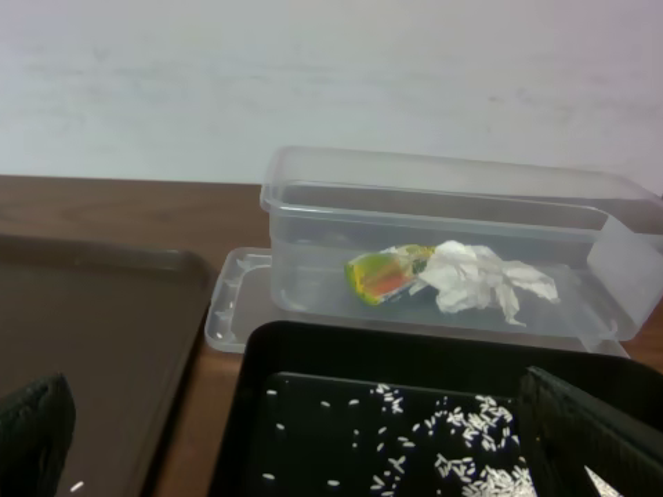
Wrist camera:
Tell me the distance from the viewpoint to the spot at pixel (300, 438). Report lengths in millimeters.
277
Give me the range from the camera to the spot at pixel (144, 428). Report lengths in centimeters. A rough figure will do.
27
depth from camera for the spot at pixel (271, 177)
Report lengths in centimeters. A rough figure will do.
36
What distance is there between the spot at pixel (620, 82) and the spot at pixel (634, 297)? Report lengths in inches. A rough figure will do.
14
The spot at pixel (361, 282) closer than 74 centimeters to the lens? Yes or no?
Yes
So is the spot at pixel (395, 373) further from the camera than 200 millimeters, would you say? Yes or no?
Yes
